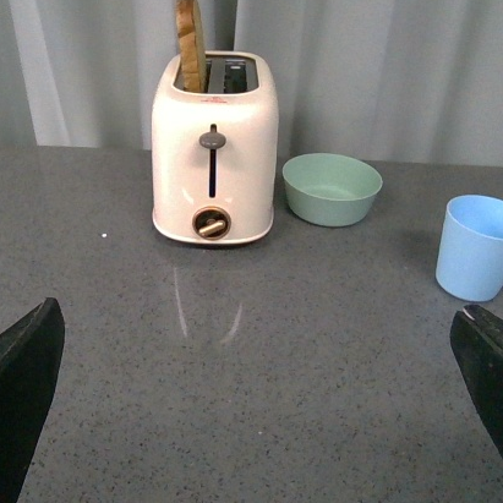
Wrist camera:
1. A curtain is lowered over the photo from its top edge. Which of the cup or the toaster gets covered first?
the toaster
2. Does a leftward nudge carry the cup away from the centre or toward the centre of the image?
toward the centre
3. If the toaster were shoved sideways into the cup, which side of the toaster would take the hit, right or left, as the camera sees it?
right
4. With y growing downward, would a filter keeping objects whose y is smaller than the y of the toaster keep the cup?
no
